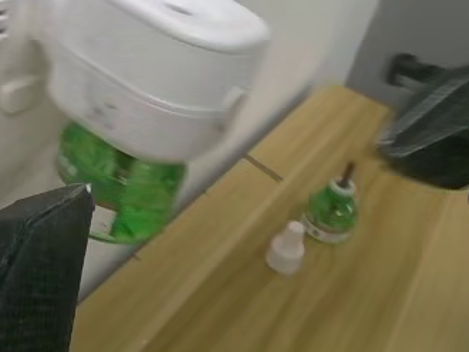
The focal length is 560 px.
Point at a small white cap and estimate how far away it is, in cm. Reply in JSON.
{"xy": [286, 251], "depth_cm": 44.2}
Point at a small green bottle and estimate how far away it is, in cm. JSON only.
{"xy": [330, 217], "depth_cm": 46.7}
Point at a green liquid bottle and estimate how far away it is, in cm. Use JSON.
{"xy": [134, 192], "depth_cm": 18.7}
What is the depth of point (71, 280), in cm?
8.8
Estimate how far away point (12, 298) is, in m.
0.07
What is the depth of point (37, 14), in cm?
17.2
